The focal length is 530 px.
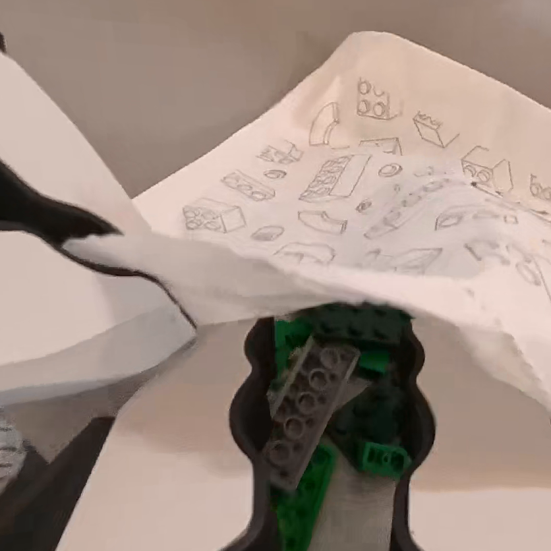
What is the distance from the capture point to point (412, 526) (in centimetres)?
6.7

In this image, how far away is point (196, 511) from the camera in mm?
72

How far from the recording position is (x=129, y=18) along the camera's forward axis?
0.739 ft

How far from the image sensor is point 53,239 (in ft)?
0.323

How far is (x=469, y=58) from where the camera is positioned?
242 mm

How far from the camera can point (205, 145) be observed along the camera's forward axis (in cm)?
20.0

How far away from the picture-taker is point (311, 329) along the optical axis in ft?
0.497

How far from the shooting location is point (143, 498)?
7.5cm
